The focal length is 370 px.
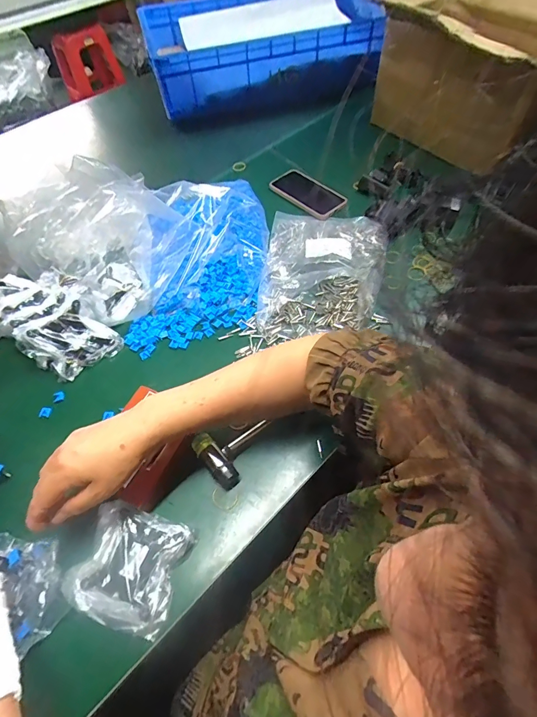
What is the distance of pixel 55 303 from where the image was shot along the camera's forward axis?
1.894ft

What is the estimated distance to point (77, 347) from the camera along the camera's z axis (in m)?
0.57

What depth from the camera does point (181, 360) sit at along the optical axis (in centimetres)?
58.8

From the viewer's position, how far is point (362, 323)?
1.945 ft

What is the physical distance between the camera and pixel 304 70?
0.95m

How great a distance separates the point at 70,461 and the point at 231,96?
1.00 m

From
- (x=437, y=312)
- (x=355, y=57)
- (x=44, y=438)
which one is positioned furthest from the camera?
(x=355, y=57)

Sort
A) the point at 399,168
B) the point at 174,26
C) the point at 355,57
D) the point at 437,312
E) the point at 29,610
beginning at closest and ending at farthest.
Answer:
the point at 29,610 → the point at 437,312 → the point at 399,168 → the point at 355,57 → the point at 174,26

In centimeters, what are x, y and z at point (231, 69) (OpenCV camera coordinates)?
(-9.1, -70.2, 90.5)

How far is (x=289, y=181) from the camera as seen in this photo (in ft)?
2.84

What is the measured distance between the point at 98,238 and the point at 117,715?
89.7 cm

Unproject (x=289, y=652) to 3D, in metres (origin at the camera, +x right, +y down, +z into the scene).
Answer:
(0.015, 0.217, 0.276)

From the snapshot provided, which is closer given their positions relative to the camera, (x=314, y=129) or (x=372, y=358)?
(x=372, y=358)

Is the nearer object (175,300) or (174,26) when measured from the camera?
(175,300)

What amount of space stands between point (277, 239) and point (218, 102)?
21.74 inches

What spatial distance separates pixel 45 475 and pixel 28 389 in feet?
0.82

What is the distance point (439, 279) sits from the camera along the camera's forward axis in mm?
649

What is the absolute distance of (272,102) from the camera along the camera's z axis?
3.362ft

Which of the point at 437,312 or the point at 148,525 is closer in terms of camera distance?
the point at 148,525

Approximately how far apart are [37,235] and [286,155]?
0.82 m

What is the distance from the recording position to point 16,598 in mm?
390

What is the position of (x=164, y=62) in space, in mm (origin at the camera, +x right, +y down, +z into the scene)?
(-242, -689, 867)

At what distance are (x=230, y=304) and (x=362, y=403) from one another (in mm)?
354
